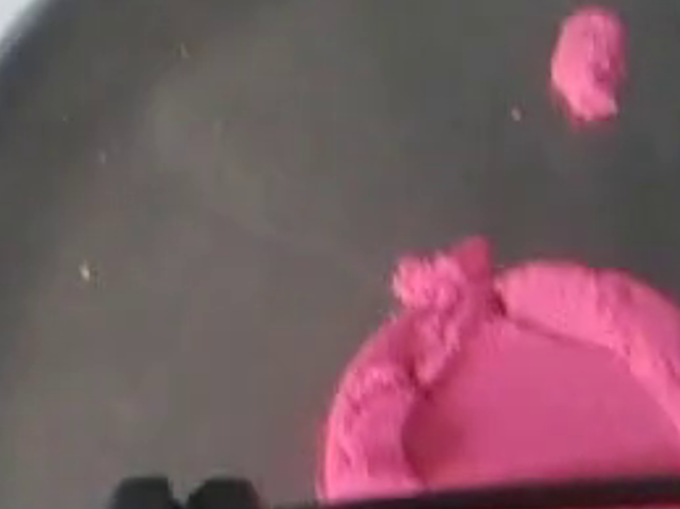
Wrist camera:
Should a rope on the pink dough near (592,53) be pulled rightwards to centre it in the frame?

no

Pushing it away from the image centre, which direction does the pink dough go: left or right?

right

